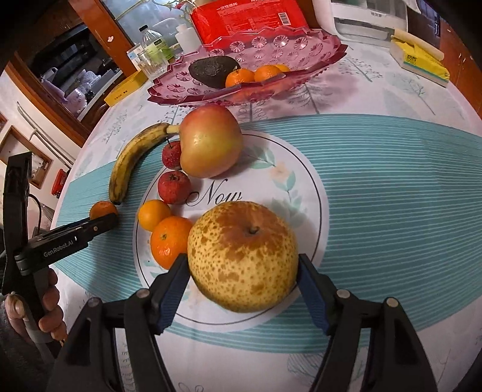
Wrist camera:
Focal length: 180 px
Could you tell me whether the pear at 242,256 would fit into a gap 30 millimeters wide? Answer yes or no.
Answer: no
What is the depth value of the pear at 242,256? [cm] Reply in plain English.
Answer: The estimated depth of the pear at 242,256 from the camera is 8.2 centimeters.
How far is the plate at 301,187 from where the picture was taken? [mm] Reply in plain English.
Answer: Seen from the camera, the plate at 301,187 lies at a depth of 150 millimeters.
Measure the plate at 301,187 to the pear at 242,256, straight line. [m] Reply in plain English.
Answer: A string stretched from the plate at 301,187 to the pear at 242,256 would measure 0.094 meters.
